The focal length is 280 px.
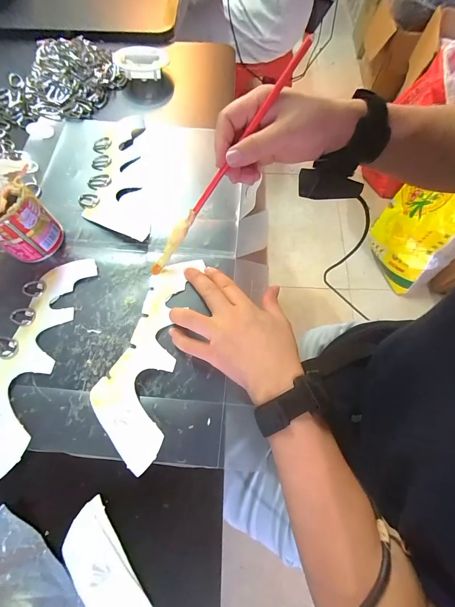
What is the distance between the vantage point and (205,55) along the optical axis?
1.658 ft

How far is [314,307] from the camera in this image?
111.5cm

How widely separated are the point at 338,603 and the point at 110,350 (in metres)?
0.268

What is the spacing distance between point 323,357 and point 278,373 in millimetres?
148

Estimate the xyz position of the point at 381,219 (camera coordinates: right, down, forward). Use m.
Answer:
(0.560, -0.304, 1.033)

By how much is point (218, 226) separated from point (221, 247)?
30 mm

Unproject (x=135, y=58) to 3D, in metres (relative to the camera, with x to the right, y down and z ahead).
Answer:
(-0.149, -0.399, 0.463)

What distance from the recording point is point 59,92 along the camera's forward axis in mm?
430

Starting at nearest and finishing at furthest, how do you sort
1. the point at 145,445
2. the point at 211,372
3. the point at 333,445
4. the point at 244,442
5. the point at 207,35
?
the point at 333,445, the point at 145,445, the point at 211,372, the point at 244,442, the point at 207,35

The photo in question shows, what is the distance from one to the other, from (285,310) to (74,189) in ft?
2.918

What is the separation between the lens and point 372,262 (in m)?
1.150

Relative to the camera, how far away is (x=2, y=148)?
15.29 inches

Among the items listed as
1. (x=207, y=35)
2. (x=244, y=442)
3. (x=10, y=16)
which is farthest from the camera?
(x=207, y=35)

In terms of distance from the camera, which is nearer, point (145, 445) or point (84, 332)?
point (145, 445)

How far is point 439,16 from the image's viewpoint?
1312 millimetres

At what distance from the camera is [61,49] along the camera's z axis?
435mm

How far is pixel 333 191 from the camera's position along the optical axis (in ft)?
1.029

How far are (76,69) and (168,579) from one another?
0.646 meters

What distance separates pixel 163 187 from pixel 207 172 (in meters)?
0.066

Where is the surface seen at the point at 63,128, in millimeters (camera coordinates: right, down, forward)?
(-243, -260, 421)

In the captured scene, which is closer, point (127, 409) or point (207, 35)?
point (127, 409)

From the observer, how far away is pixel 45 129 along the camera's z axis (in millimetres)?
410

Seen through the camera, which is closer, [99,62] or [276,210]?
[99,62]
